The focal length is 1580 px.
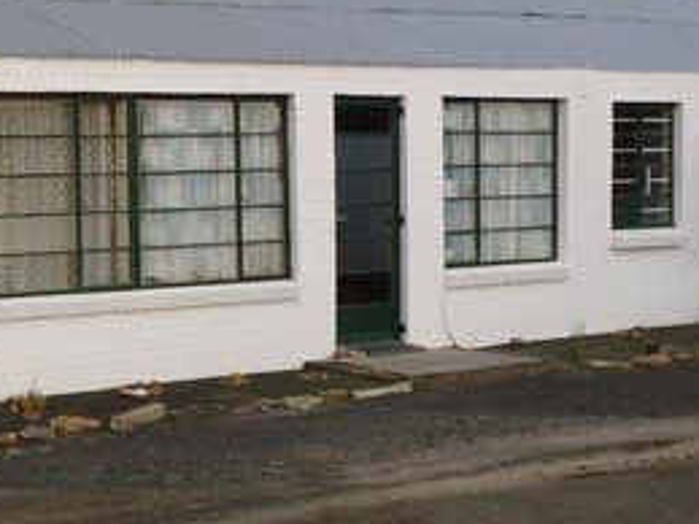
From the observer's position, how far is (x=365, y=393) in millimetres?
12876

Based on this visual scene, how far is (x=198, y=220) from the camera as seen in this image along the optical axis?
13482mm

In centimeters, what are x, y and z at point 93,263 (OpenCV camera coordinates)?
(-210, 1, 1293)

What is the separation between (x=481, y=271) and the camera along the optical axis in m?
15.6

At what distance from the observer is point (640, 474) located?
1015 centimetres

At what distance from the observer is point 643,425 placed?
38.9 feet

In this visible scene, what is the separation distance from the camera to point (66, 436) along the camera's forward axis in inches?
433

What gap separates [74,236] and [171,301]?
0.98 meters

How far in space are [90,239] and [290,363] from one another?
2.16 m

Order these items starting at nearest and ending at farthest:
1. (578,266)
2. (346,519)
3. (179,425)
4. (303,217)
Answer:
(346,519) < (179,425) < (303,217) < (578,266)

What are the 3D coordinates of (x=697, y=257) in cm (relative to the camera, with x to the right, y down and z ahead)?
(366, -5, 1778)

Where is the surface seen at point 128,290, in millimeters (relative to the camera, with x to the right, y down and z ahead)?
(-1817, 237, 12973)

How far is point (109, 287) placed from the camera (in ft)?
42.5

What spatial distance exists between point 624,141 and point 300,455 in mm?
8058

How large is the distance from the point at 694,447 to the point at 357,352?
13.2ft

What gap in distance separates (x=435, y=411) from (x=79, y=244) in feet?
10.4

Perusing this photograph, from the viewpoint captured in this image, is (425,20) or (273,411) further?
(425,20)

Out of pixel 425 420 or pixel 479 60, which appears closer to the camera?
pixel 425 420

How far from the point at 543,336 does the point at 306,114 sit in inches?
150

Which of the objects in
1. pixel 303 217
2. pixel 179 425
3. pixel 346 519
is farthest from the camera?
pixel 303 217

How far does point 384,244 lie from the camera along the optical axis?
15.2 m

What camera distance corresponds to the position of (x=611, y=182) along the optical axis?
16876 millimetres

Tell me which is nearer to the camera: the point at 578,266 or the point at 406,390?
the point at 406,390
